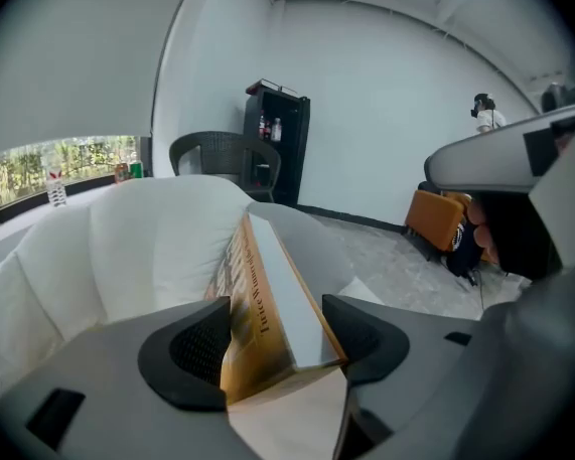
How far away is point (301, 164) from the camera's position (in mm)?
1231

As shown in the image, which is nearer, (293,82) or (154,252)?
(154,252)

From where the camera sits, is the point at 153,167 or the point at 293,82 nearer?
the point at 153,167

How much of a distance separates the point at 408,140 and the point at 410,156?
0.570 ft

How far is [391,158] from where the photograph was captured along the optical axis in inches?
52.97

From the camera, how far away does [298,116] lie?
1014mm

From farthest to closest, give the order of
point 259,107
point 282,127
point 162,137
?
point 282,127
point 259,107
point 162,137

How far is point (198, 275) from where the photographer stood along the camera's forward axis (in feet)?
0.907

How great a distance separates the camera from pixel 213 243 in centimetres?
29.4

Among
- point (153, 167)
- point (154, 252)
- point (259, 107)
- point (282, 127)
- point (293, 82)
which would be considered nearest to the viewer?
point (154, 252)

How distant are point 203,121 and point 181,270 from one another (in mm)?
964

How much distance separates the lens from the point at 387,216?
62.59 inches

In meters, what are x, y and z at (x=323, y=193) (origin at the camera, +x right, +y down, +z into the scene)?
(0.406, -0.401, 1.642)

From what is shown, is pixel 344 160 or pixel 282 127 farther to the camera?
pixel 344 160

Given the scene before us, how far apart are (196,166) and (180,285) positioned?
0.764 metres

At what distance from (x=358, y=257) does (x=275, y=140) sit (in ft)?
3.510

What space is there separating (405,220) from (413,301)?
123.4cm

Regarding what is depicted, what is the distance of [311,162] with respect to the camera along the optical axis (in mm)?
1529

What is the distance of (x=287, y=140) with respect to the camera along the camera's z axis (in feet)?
3.679

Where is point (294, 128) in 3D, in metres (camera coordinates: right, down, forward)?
(0.063, -0.813, 1.069)

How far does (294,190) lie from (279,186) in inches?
5.57

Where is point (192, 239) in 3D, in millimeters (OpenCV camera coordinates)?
(-198, 21, 286)

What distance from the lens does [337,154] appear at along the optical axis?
1.447 meters
